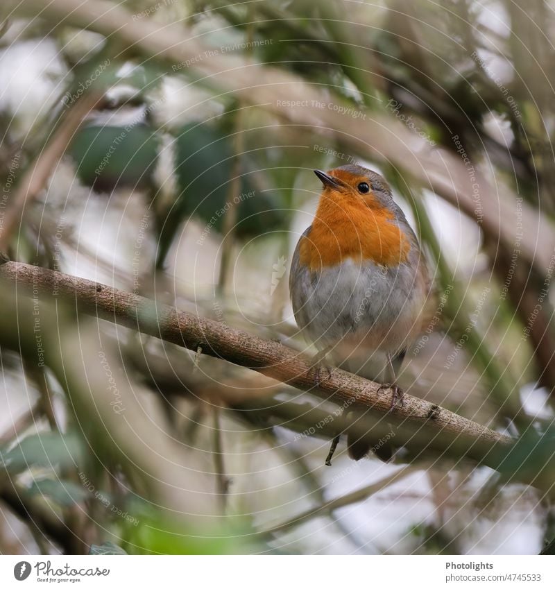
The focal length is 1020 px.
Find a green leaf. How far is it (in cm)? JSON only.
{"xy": [115, 155], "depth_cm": 41.4}
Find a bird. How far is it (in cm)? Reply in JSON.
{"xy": [360, 284], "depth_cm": 46.6}
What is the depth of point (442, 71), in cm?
45.2
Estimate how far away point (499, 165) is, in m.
0.45
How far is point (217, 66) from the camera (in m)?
0.43
